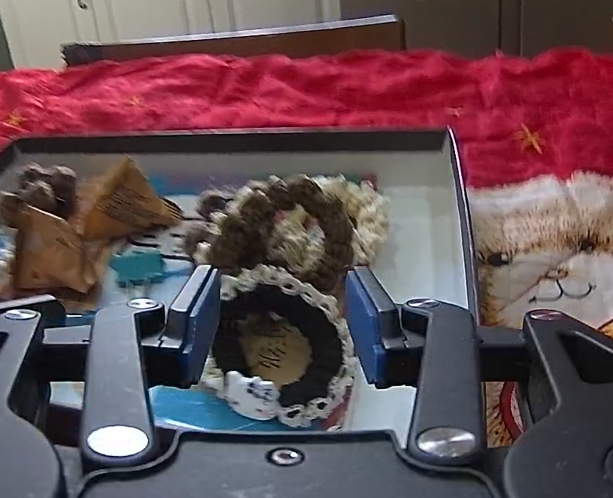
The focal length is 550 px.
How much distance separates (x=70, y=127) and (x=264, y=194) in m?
0.29

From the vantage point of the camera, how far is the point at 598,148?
348 mm

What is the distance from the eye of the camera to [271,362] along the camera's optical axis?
0.24 metres

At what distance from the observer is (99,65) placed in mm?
565

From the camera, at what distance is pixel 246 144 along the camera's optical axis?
1.151ft

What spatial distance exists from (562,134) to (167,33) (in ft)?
5.44

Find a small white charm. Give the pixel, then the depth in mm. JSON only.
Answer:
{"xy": [251, 394], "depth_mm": 211}

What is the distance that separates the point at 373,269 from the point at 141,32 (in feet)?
5.76

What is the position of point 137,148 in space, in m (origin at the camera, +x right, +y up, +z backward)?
(-0.116, 0.067, -0.367)

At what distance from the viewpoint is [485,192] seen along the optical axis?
0.33 meters

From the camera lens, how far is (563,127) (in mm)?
380

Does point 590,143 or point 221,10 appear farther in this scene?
point 221,10

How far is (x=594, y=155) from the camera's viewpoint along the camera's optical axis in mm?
343

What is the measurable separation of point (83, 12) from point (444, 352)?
2.03 metres

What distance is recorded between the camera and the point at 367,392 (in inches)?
8.99

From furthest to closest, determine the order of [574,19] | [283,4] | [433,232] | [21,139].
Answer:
[283,4] > [574,19] > [21,139] > [433,232]

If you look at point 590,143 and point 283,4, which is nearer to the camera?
point 590,143

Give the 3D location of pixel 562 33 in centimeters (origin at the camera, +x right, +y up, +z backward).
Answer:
(63.3, 49.7, -118.9)
